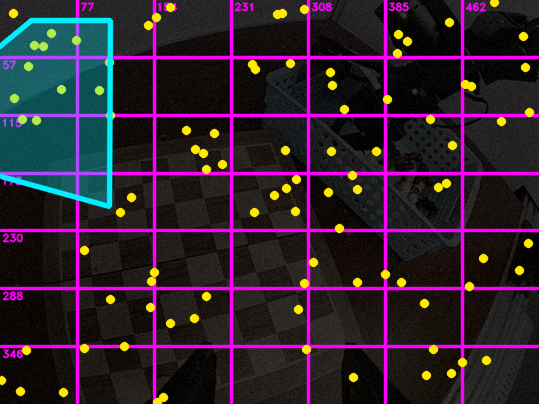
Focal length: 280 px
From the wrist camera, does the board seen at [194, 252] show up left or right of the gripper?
left
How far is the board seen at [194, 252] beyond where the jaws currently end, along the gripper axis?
15.1 cm
